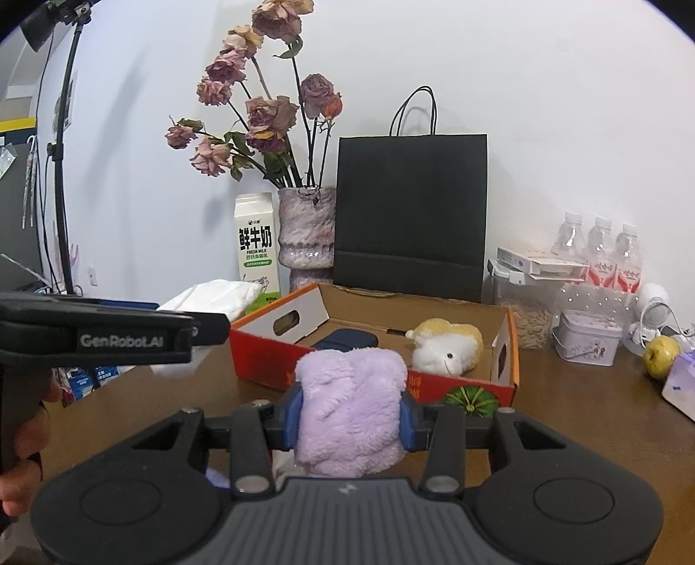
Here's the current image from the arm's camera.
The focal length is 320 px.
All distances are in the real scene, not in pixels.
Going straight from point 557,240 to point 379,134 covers 39.4 centimetres.
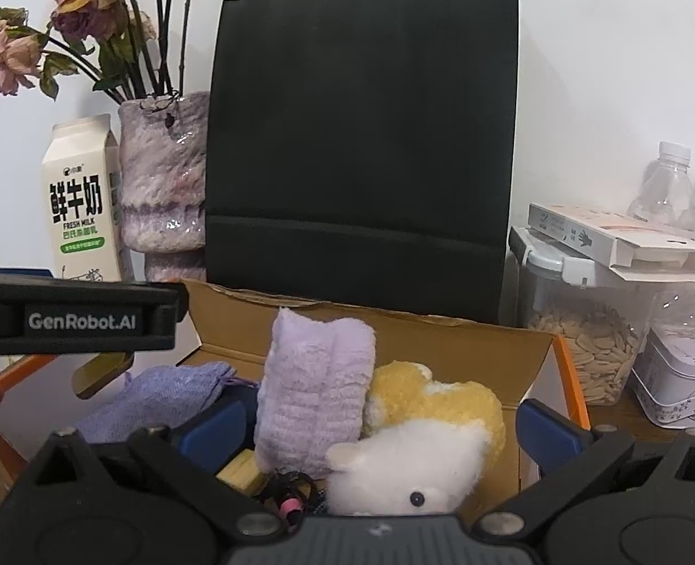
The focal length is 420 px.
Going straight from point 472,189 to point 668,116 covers 24.9 centimetres.
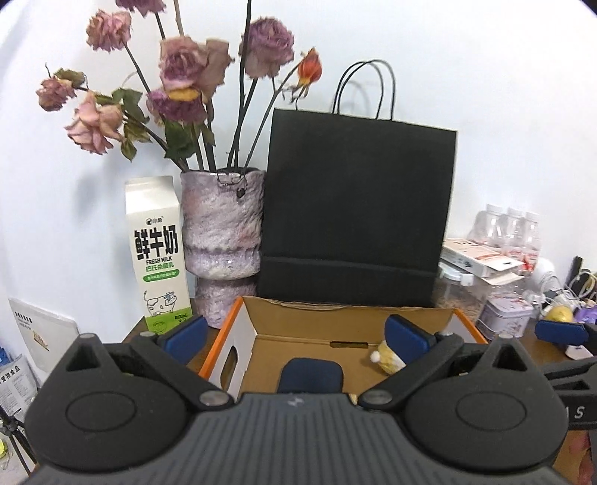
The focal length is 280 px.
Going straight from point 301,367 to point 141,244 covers 25.1 centimetres.
